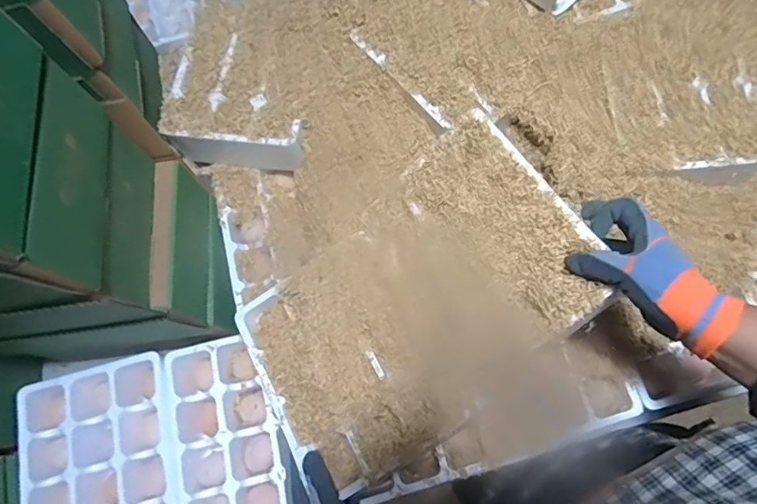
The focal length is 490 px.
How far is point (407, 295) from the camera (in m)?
0.492
